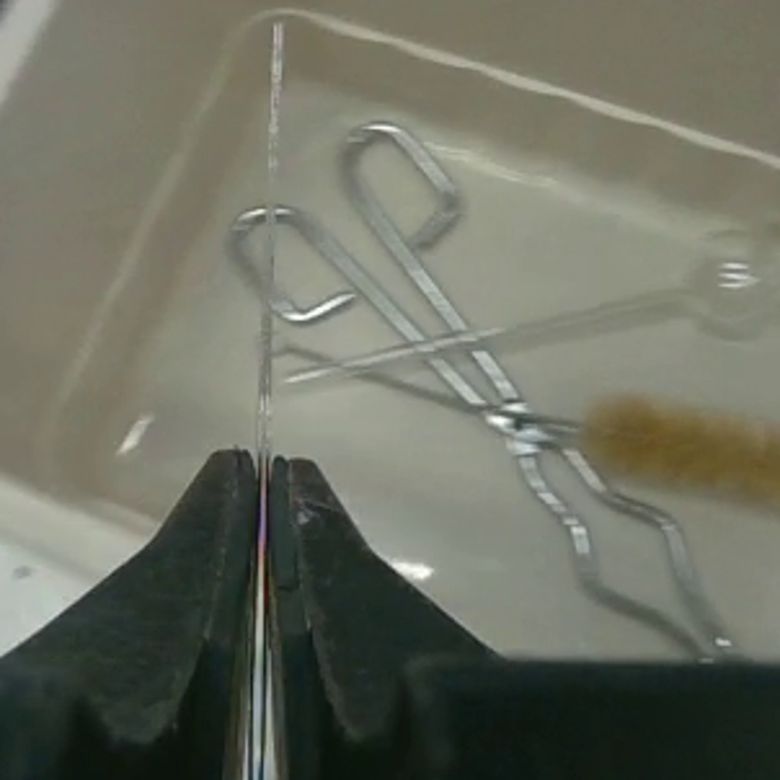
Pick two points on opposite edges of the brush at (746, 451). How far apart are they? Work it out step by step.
Actual size ≈ 2.8 cm
Edges: (738, 502), (752, 418)
Apparent size = sqrt((752 - 738)^2 + (502 - 418)^2) = 85 px
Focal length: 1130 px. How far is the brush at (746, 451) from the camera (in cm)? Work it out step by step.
Depth = focal length * actual size / apparent size = 1130 * 2.8 / 85 = 37.2 cm
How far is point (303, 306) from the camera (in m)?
0.40
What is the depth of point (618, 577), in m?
0.36
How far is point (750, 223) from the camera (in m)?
0.38
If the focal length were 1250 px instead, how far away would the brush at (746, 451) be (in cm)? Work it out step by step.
Depth = focal length * actual size / apparent size = 1250 * 2.8 / 85 = 41.2 cm
